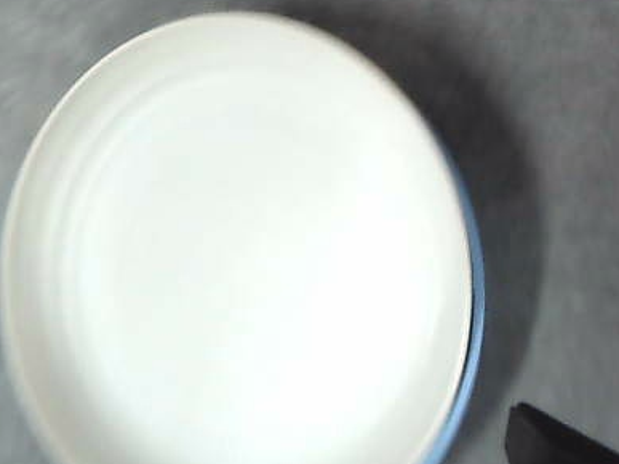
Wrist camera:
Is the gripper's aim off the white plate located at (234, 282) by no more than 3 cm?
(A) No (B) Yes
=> A
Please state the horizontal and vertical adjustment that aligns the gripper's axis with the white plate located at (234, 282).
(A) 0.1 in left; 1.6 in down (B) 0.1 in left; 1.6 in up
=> A
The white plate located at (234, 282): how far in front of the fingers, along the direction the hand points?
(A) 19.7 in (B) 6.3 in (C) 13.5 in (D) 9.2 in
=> B
